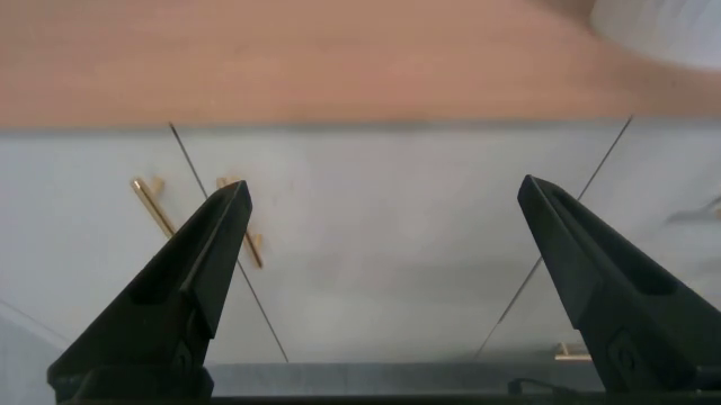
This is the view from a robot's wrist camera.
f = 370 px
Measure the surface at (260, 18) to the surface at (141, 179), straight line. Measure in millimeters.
Approximately 212mm.
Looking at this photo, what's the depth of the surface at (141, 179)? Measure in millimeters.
Approximately 358mm.
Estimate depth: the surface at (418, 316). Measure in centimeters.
Approximately 62.3cm.
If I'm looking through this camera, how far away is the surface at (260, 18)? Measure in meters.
Approximately 0.400m.
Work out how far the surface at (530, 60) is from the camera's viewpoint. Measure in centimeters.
Approximately 34.0cm.
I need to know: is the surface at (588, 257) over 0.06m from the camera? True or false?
True.
